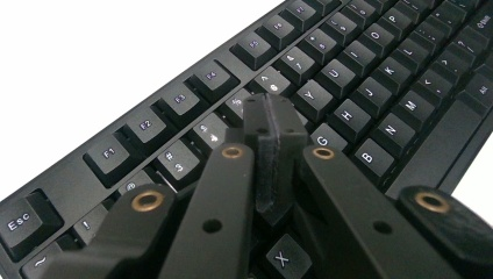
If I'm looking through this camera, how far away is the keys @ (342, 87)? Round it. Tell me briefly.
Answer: The estimated depth of the keys @ (342, 87) from the camera is 12 cm.
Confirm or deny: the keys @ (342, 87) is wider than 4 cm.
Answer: no
